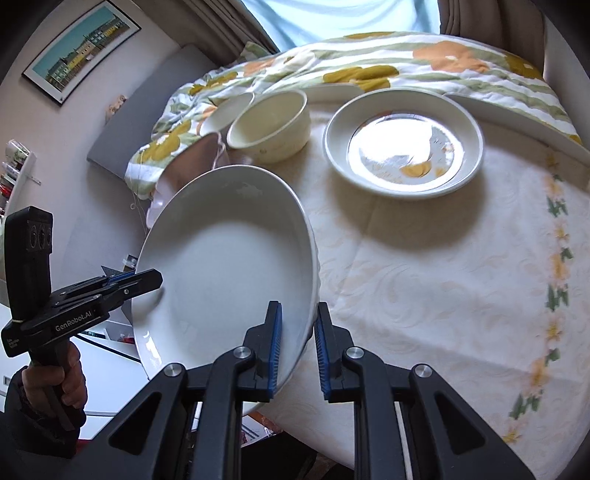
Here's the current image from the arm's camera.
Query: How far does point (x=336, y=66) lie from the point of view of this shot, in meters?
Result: 0.627 meters
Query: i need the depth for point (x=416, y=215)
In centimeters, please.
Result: 17.9 centimeters
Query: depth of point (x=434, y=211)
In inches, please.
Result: 6.8 inches
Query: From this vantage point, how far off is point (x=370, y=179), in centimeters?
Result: 21.0 centimeters
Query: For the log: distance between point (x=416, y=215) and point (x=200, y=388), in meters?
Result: 0.198 meters
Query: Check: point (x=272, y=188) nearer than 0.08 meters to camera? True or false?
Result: false
